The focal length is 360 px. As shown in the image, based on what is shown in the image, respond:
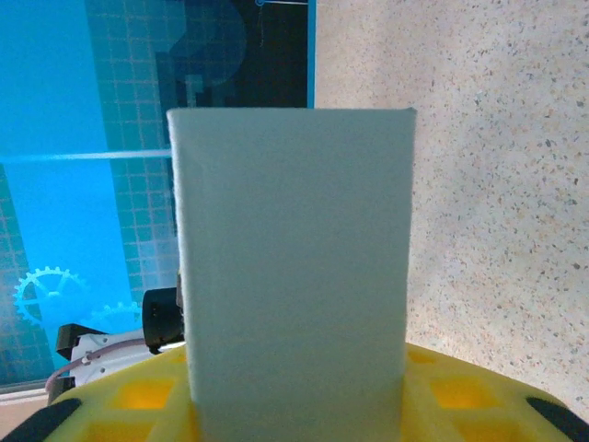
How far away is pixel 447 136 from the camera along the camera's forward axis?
31.0cm

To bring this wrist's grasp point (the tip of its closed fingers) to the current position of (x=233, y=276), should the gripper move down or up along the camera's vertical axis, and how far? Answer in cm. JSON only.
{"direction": "up", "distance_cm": 2.5}

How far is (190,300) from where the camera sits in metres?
0.063

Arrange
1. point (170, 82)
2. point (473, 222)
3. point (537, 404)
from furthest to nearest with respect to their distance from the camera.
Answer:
point (170, 82), point (473, 222), point (537, 404)

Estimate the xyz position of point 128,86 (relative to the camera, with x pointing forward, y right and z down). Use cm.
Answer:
(69.0, -32.3, -26.8)

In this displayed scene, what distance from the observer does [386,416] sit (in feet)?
0.232

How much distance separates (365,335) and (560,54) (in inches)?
9.02

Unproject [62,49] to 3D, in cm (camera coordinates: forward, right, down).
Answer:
(64.6, -42.4, -31.8)

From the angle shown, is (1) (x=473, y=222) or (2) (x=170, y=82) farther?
(2) (x=170, y=82)

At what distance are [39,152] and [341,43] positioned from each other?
592mm

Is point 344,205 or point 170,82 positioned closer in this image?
point 344,205

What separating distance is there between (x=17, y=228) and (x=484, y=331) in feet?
2.703

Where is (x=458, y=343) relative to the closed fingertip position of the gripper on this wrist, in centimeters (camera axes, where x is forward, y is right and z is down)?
(21.9, 14.1, 6.9)

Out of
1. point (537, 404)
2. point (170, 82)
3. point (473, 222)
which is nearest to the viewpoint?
point (537, 404)

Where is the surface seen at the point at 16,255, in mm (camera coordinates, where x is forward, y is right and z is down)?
(722, -567, 62)

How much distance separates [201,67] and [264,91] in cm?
13.4

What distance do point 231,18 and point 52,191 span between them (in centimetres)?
49.0

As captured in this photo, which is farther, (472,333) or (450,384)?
(472,333)

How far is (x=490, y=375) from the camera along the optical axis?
0.071m

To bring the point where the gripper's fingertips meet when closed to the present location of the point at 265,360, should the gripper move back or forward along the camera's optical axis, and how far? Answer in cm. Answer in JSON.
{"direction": "back", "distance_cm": 2.6}

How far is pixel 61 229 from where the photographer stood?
731 mm

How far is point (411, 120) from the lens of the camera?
0.200 feet

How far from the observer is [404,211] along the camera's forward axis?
64mm

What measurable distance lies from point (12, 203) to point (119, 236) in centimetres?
19.9

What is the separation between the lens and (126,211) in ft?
2.473

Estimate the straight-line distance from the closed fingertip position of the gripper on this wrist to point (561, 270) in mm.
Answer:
199

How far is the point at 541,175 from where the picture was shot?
0.222 m
